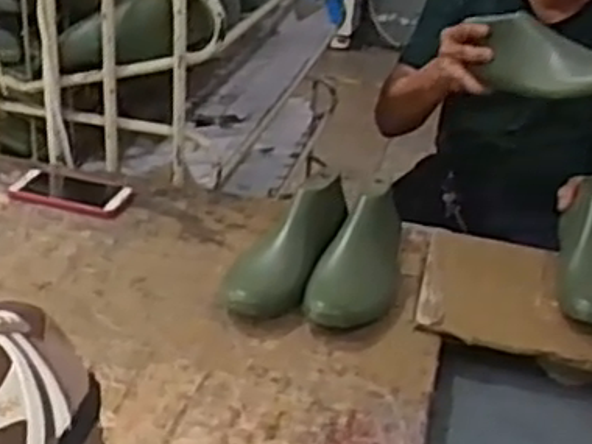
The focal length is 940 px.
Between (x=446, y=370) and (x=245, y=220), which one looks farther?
(x=245, y=220)

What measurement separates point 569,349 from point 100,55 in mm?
744

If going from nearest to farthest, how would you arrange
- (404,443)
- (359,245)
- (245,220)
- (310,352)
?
(404,443), (310,352), (359,245), (245,220)

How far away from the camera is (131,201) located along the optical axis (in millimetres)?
1260

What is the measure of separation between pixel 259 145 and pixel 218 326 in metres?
1.132

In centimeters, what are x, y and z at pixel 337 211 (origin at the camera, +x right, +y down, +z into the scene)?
(5.1, -1.3, 116.7)

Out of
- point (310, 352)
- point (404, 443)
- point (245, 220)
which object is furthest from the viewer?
point (245, 220)

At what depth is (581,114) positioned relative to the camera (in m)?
1.564

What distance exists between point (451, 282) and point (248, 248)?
0.832ft

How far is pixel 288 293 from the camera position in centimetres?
105.8

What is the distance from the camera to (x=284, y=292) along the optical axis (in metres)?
1.057

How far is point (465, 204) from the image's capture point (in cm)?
167.9

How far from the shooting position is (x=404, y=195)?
5.747ft

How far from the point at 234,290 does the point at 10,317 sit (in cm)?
45.1

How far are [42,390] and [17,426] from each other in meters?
0.038

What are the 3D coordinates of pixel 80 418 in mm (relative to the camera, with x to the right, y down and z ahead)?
(-136, 124, 590)

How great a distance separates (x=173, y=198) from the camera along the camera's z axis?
1293mm

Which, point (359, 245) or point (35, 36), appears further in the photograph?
point (35, 36)

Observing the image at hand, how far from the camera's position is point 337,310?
3.431 ft

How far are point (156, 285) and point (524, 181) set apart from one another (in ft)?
2.580

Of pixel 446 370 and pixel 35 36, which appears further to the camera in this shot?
pixel 35 36

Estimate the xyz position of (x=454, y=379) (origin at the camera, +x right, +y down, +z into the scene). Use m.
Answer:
(0.179, 0.179, 1.079)

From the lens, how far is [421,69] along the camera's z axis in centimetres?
153.6
